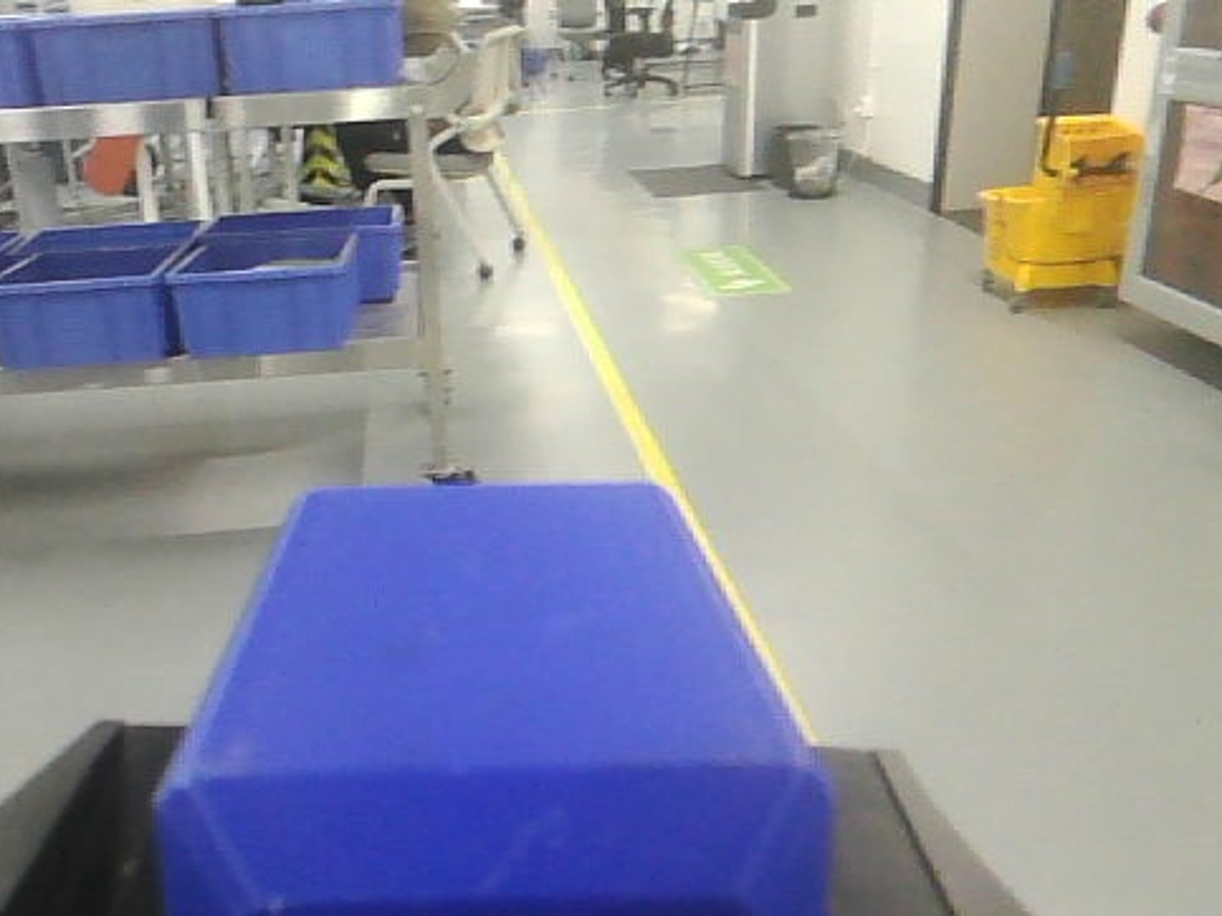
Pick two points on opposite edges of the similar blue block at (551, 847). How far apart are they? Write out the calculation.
Physical span ≈ 4.3 cm
Endpoints: (158, 847), (828, 847)
Apparent span = 828 - 158 = 670 px
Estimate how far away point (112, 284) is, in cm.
237.7
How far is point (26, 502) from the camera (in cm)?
288.8
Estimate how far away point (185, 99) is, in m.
2.375
